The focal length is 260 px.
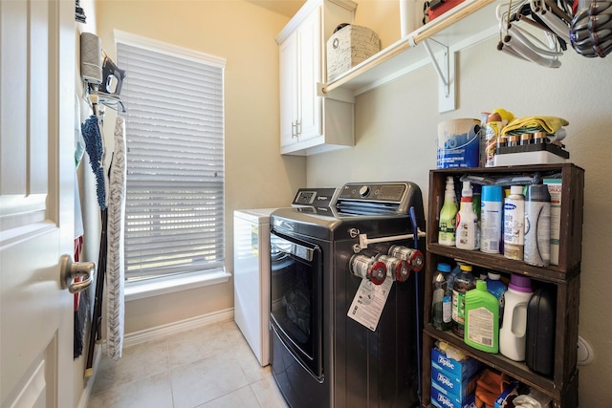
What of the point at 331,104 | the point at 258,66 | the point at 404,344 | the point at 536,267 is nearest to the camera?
the point at 536,267

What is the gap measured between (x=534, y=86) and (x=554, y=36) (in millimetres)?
286

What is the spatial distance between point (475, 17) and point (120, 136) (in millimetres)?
1890

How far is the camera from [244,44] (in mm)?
2322

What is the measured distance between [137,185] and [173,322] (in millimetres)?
1136

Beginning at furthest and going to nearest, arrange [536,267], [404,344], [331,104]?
[331,104] → [404,344] → [536,267]

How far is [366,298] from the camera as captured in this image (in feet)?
3.72

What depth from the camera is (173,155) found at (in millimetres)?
2072

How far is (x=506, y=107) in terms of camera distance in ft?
3.87

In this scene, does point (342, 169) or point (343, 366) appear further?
point (342, 169)

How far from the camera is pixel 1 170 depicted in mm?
377

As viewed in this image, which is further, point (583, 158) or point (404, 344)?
point (404, 344)

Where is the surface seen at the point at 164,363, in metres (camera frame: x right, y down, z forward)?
(-0.96, 1.08, 1.74)

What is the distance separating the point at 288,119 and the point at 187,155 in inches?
35.9

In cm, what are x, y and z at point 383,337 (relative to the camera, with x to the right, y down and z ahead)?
(37, 63, 120)

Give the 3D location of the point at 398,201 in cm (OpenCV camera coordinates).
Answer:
(50, -2, 139)

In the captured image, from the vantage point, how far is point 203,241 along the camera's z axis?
221cm

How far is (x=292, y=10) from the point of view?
244 cm

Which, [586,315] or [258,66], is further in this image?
[258,66]

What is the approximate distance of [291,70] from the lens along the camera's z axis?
2240mm

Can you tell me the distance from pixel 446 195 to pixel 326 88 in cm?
109

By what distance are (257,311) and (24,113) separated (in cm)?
153

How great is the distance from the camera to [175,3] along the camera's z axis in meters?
2.03
